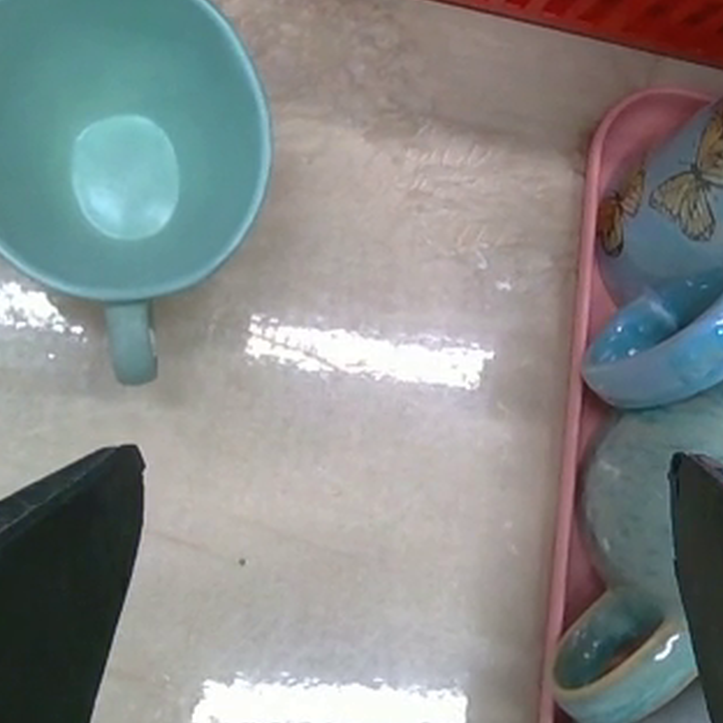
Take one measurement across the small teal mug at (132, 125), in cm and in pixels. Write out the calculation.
Real size ≈ 8.7 cm
Endpoints: (1, 251), (232, 31)
Size in pixels = sqrt((232 - 1)^2 + (251 - 31)^2) = 319 px
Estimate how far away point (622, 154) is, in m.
0.345
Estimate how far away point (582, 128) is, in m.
0.350
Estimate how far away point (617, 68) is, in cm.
35.7
